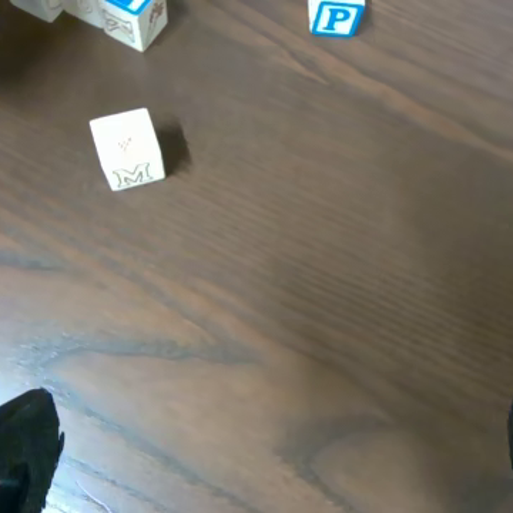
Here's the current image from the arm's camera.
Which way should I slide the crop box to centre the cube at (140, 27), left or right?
left

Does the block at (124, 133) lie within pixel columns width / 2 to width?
no

